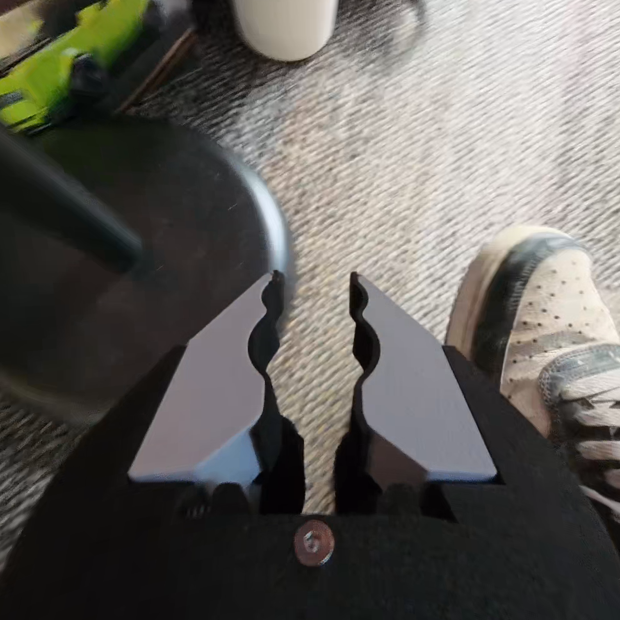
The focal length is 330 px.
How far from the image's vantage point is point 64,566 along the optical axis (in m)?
0.051

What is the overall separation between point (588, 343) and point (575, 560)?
0.186m

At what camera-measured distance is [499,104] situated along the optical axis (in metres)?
0.324

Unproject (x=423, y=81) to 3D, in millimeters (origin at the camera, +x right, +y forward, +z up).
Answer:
(112, 323, 225)

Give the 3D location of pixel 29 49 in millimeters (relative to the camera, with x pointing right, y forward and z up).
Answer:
(-171, 209, 160)

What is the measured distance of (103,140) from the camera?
25.5 cm

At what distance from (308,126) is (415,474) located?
1.031 ft

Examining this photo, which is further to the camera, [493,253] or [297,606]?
[493,253]

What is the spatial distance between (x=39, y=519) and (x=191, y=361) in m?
0.042

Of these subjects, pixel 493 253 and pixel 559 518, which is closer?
pixel 559 518

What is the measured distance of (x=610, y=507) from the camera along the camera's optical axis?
0.157 m

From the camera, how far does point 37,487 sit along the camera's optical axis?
9.11 inches

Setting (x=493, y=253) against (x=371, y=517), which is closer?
(x=371, y=517)

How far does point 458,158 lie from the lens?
0.308m

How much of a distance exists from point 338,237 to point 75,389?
8.70 inches

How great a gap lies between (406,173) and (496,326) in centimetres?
17.2

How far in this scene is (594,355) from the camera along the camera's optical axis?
18.6 centimetres

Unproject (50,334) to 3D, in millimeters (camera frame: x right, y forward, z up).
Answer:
(-171, 224, -16)

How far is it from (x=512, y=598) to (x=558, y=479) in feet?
0.090

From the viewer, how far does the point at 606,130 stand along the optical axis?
0.328 meters

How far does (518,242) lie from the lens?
0.683 ft
